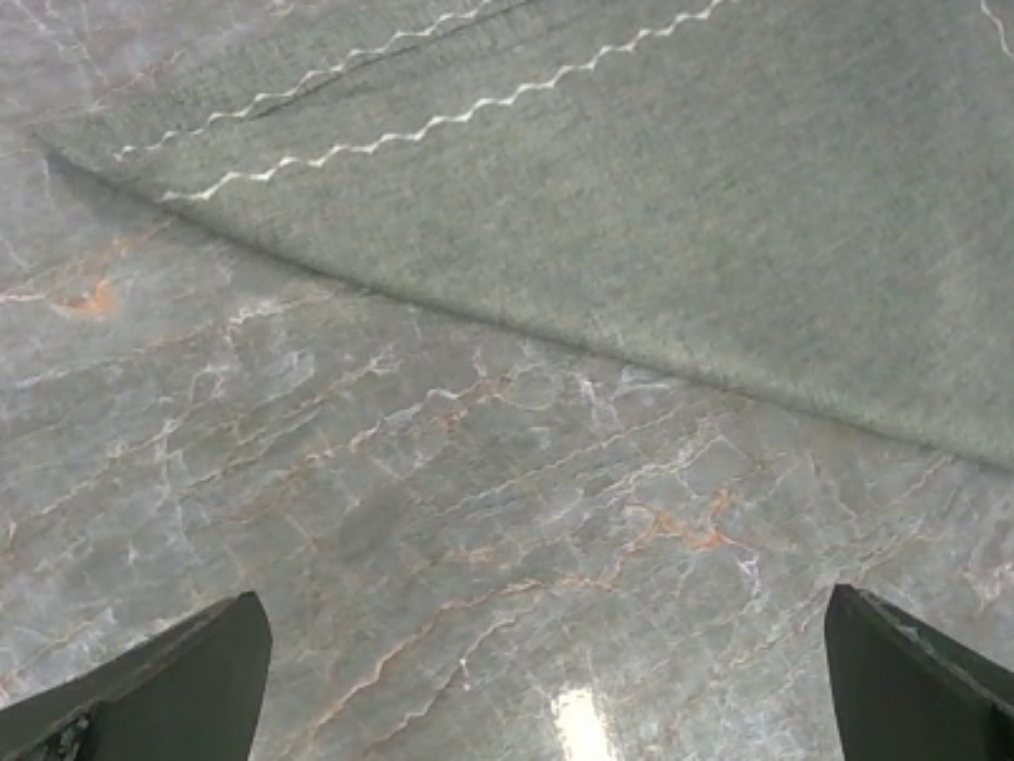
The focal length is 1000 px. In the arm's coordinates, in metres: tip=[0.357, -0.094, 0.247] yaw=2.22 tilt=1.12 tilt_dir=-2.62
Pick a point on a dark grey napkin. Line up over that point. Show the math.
Dark grey napkin: at (775, 147)
Spot straight below the gripper: (389, 681)
Gap right in the image ≈ 0.170 m
Gap up in the image ≈ 0.245 m
Image right, in the arm's axes = (cos(yaw), sin(yaw)) = (cos(2.22), sin(2.22)) = (-0.605, 0.797)
Image up, in the arm's axes = (-sin(yaw), cos(yaw)) = (-0.797, -0.605)
Move = gap right × image right + gap up × image up = 0.170 × (-0.605, 0.797) + 0.245 × (-0.797, -0.605) = (-0.298, -0.013) m
Goal = tip + move = (0.357, -0.094) + (-0.298, -0.013) = (0.059, -0.107) m
Length of the move = √((-0.298)² + (-0.013)²) = 0.298 m
Lined up to begin with (within 0.02 m)? 0.298 ≥ 0.02, so no
